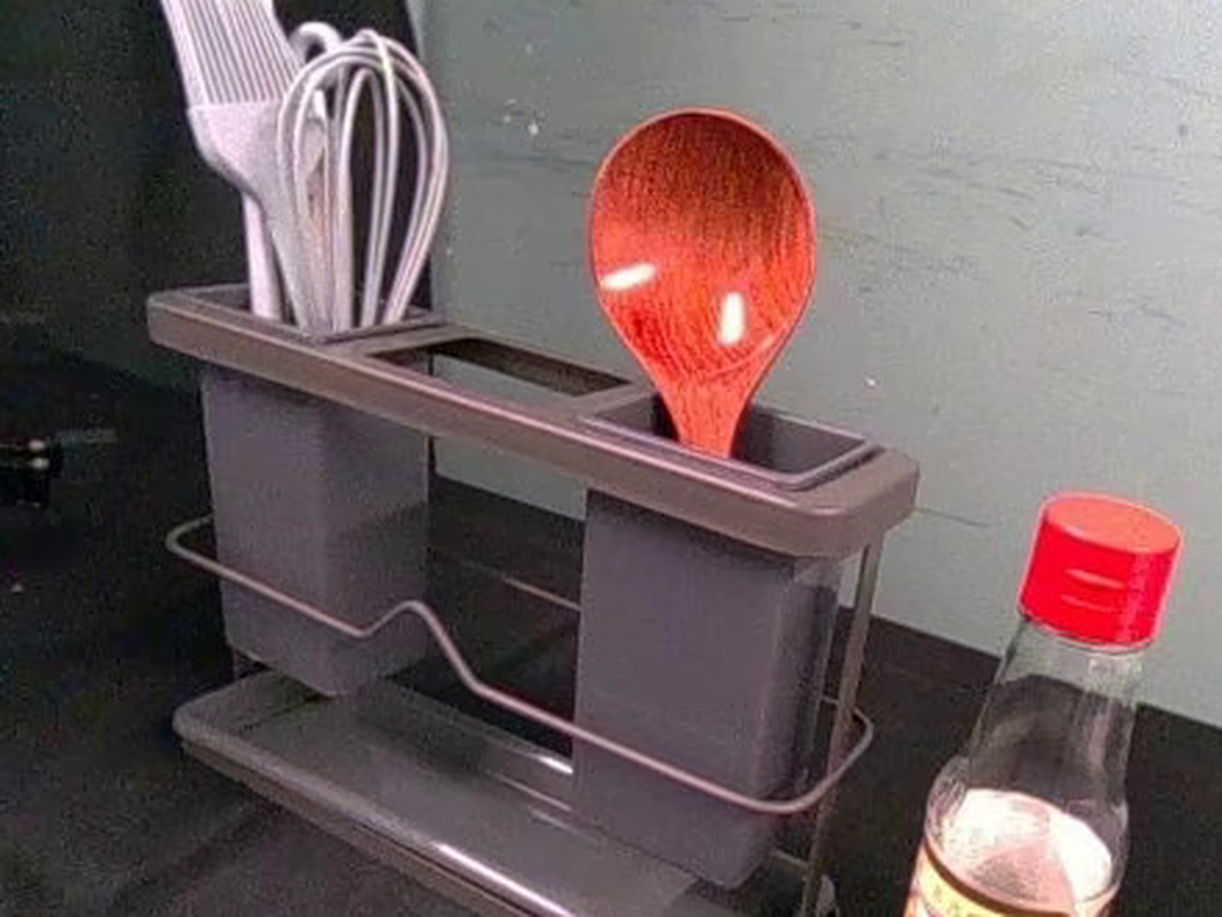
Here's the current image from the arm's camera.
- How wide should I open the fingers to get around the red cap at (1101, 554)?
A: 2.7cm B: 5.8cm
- A
